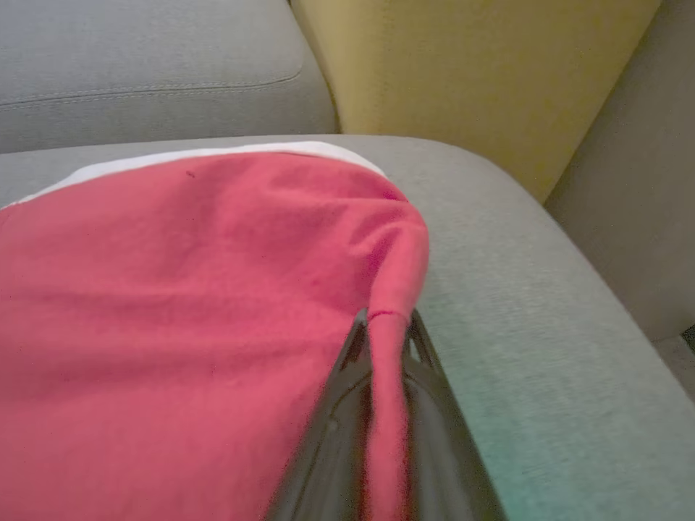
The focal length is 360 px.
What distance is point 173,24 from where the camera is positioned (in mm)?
452

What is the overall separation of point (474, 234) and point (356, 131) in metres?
0.259

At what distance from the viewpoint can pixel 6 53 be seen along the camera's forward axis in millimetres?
384

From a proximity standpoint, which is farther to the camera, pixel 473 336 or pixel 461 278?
pixel 461 278

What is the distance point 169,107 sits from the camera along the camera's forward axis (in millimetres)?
385

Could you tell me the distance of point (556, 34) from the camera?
0.329 m

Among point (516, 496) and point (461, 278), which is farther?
point (461, 278)

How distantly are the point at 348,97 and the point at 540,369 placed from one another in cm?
36.5

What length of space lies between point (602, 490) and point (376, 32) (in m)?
0.380

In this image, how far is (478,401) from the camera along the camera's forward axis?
139mm

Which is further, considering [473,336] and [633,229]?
[633,229]

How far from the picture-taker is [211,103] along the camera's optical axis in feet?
1.299

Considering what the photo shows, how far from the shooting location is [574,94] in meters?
0.378

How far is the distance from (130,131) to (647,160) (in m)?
0.550

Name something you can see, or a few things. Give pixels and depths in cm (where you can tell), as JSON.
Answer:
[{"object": "red garment", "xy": [137, 310]}, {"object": "yellow backrest", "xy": [440, 73], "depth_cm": 34.5}, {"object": "grey cushion", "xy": [541, 339], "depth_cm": 16.4}]

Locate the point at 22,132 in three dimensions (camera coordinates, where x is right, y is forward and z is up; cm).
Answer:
(-30.3, 36.1, 12.0)

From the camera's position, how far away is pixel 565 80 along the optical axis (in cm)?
36.4

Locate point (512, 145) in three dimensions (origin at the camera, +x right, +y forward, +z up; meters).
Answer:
(0.194, 0.412, 0.136)
